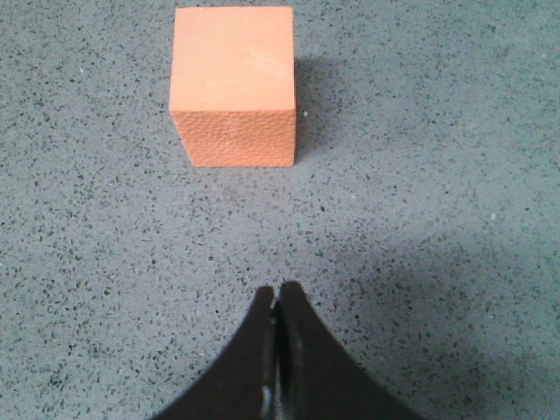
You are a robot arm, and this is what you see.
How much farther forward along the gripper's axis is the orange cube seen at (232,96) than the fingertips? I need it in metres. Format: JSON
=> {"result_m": 0.108}
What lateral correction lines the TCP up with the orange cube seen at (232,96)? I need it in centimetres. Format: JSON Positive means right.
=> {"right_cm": -2.5}
